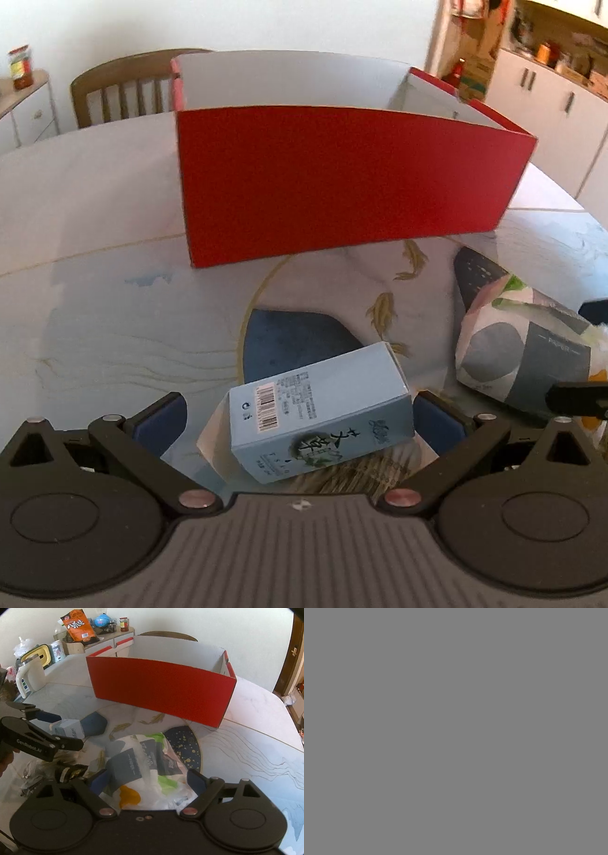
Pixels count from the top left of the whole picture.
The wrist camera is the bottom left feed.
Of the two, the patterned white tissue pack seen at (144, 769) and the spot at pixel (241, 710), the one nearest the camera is the patterned white tissue pack seen at (144, 769).
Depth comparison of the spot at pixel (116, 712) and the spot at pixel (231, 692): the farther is the spot at pixel (116, 712).
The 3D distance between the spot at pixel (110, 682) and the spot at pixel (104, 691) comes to 3.6 centimeters.
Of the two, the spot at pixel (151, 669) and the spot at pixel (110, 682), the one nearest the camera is the spot at pixel (151, 669).
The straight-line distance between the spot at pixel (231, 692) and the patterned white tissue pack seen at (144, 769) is 17.3 centimeters.
